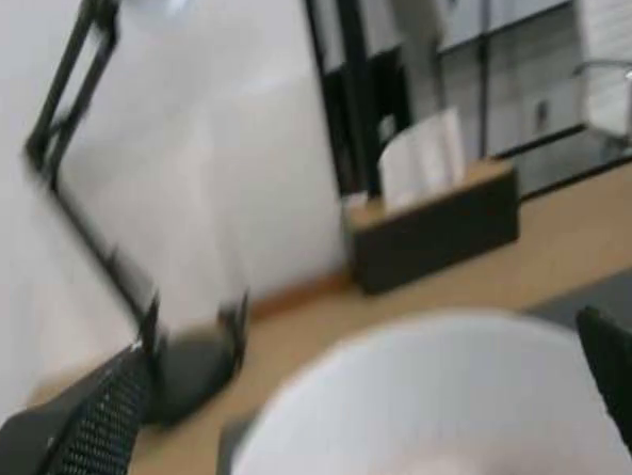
Between the spot at pixel <502, 125> and the spot at pixel <100, 100>, the one that lies farther from the camera is the spot at pixel <502, 125>.
Comparing the spot at pixel <514, 351> and the spot at pixel <301, 230>, the more distant object is the spot at pixel <301, 230>.
Looking through the camera, the spot at pixel <323, 216> is about 75.2 cm away.
Of the spot at pixel <473, 207> and the spot at pixel <483, 472>, the one with the larger depth is the spot at pixel <473, 207>.
